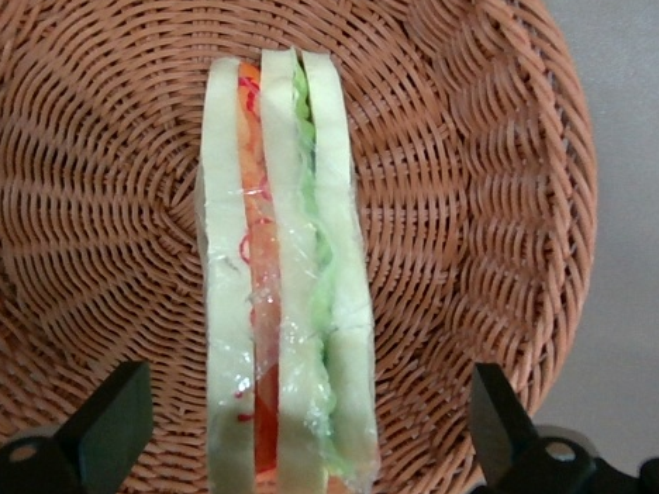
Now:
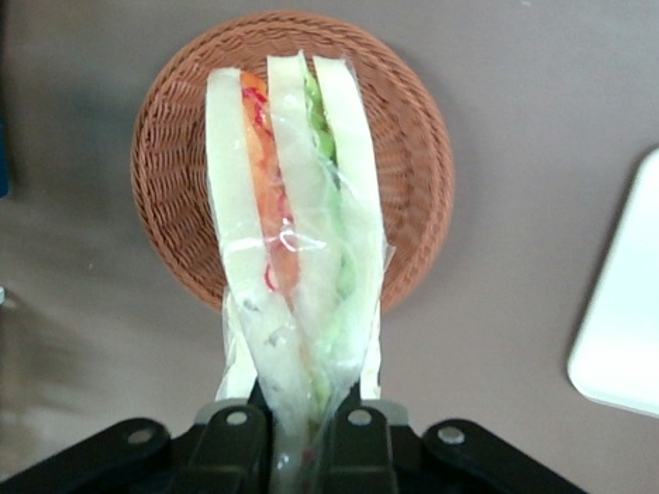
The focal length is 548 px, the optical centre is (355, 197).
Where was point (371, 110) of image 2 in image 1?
[397, 78]
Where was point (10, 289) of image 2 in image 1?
out of view
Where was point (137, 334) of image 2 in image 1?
out of view
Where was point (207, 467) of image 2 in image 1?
on the gripper
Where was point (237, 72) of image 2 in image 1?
moved
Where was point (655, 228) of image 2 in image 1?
out of view
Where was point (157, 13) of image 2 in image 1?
out of view
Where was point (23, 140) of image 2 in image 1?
out of view
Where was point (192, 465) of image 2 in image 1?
on the gripper
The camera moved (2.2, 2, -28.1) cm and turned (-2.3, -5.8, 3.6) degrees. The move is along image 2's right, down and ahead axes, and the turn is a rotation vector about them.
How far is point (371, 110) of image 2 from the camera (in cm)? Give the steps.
In image 1: (397, 78)
Lens distortion: small
With the camera's turn undone = (397, 78) rotated by (2.3, 5.8, -3.6) degrees = (446, 49)
Parallax in x = 446 − 371 = 75 px
Pixels from centre = 446 − 355 = 91 px
Depth = (focal length × move right − pixels from centre × move ahead) ÷ parallax = (548 × 2.2 − 91 × (-28.1)) ÷ 75 = (1205.6 − (-2557.1)) ÷ 75 = 3762.7 ÷ 75 = 50.2 cm
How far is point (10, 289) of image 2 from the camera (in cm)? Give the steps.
In image 1: out of view, so can't triangulate
Estimated depth ≈ 61.4 cm
